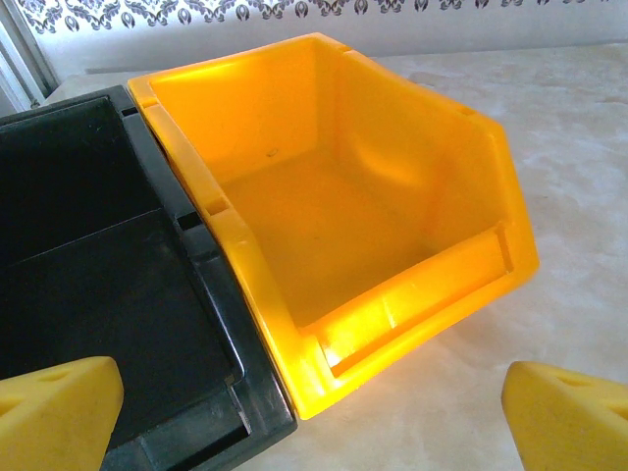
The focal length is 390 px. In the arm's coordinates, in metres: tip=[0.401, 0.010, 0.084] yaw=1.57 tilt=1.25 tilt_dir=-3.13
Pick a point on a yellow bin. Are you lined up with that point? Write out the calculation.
Yellow bin: at (511, 227)
Going straight down, the gripper lands at: (314, 466)
Error right in the image: about 0.082 m
Error up in the image: about 0.073 m
Image right, in the arm's axes = (cos(yaw), sin(yaw)) = (cos(1.57), sin(1.57)) = (0.001, 1.000)
Image up, in the arm's axes = (-sin(yaw), cos(yaw)) = (-1.000, 0.001)
Move = error right * image right + error up * image up = 0.082 * (0.001, 1.000) + 0.073 * (-1.000, 0.001) = (-0.073, 0.082) m
Target = tip + move = (0.401, 0.010) + (-0.073, 0.082) = (0.328, 0.092) m
Length of the move = sqrt((-0.073)^2 + 0.082^2) = 0.110 m
Lined up (within 0.02 m)? 0.110 >= 0.02, so no
